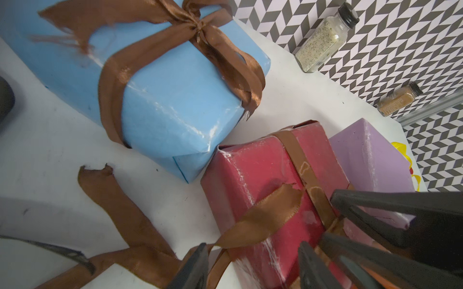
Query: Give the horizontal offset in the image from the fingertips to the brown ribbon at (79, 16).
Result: Centering the tool tip on the brown ribbon at (79, 16) calls for a sideways translation of 8.5 centimeters to the left.
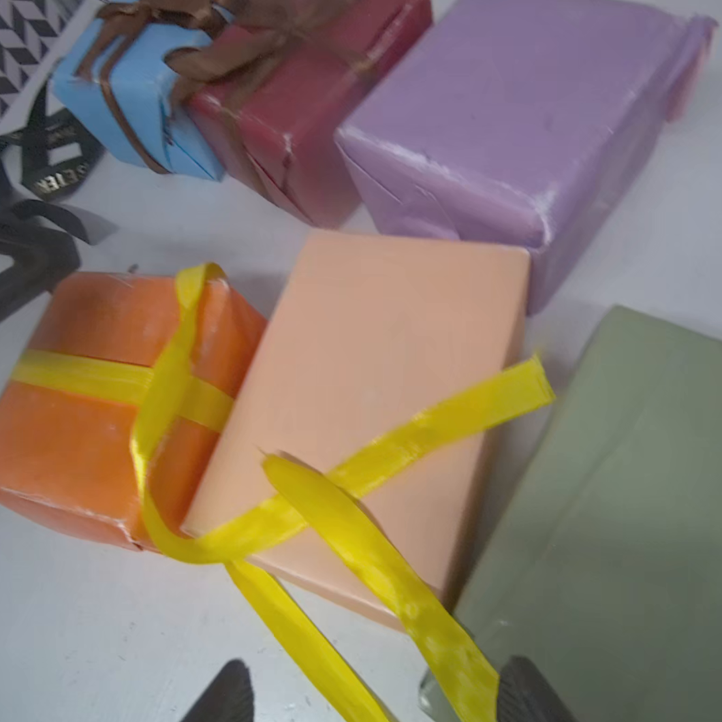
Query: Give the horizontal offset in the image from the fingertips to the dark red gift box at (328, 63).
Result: Centering the tool tip on the dark red gift box at (328, 63) calls for a sideways translation of 1.7 centimeters to the left.
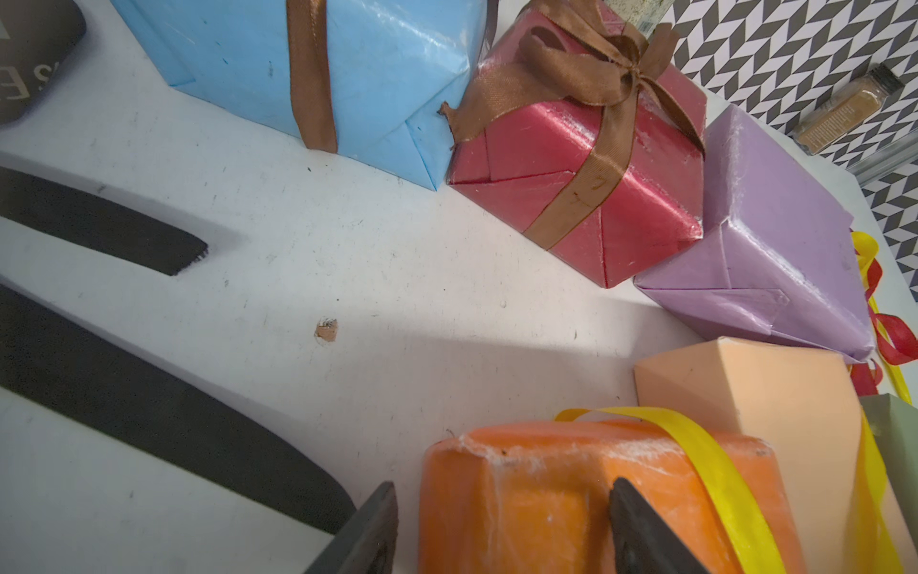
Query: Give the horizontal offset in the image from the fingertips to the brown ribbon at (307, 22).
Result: Centering the tool tip on the brown ribbon at (307, 22) calls for a sideways translation of 6.6 centimeters to the left.
